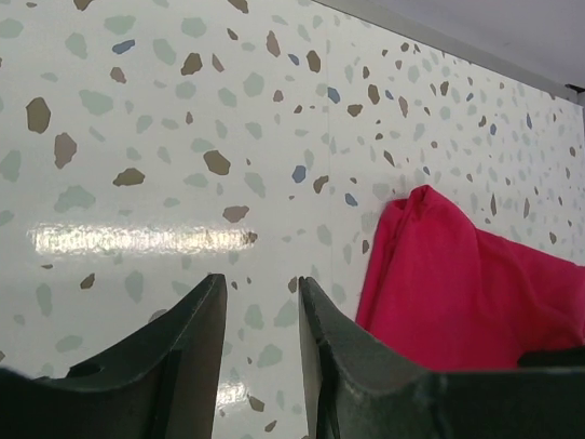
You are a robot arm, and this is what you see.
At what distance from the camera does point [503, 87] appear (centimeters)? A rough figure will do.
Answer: It's 52 cm away.
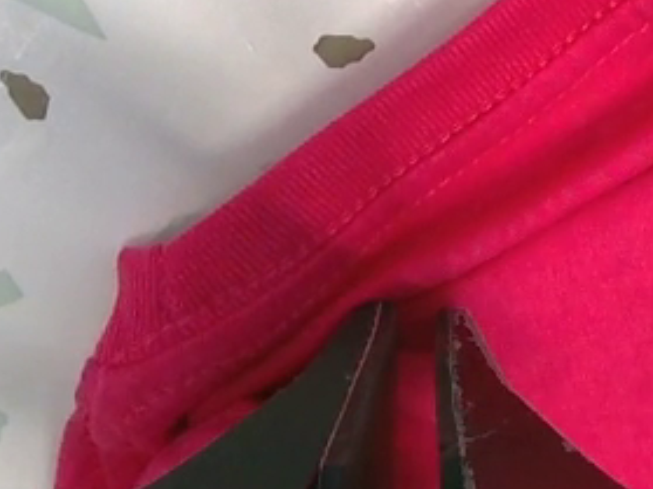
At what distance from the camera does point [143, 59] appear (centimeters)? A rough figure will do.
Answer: It's 13 cm away.
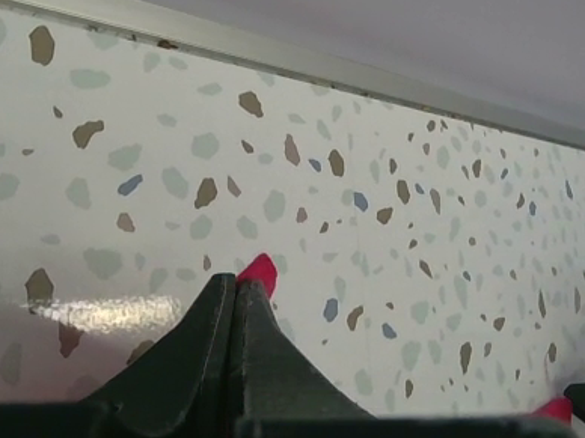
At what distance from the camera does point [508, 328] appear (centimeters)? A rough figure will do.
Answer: It's 51 cm away.
